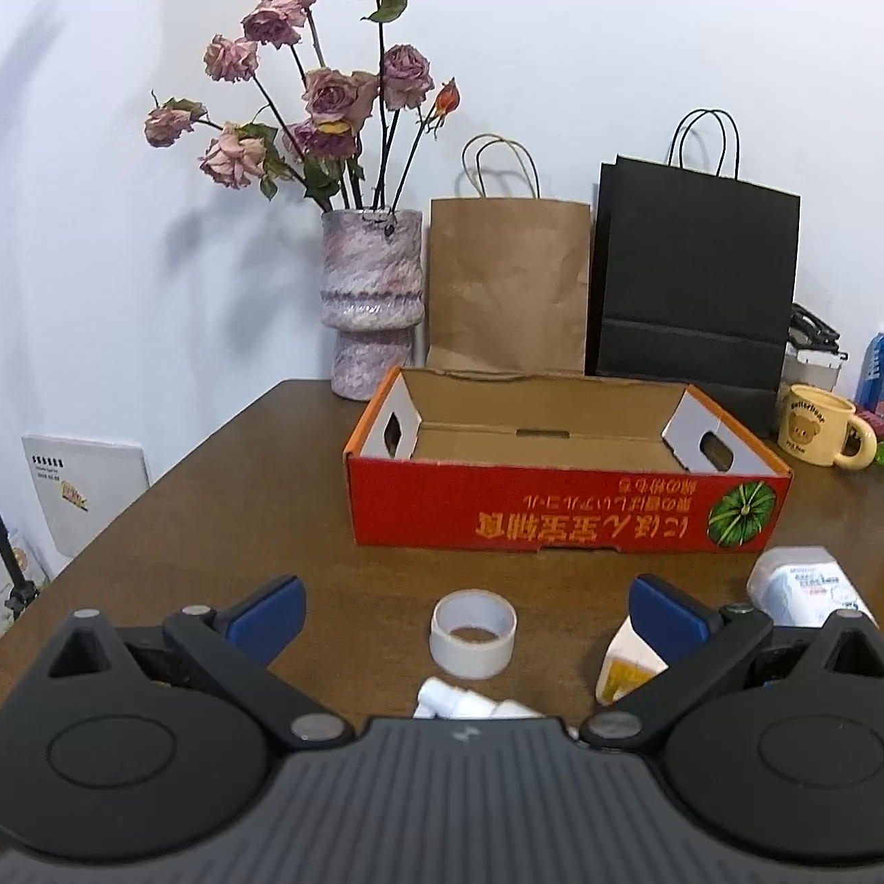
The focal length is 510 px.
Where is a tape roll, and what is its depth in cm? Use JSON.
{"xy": [469, 609], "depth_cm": 27.8}
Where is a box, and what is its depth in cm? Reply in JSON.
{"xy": [416, 474], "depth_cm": 32.8}
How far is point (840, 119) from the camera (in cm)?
49.1
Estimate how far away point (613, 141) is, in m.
0.57
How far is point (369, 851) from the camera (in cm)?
3.8
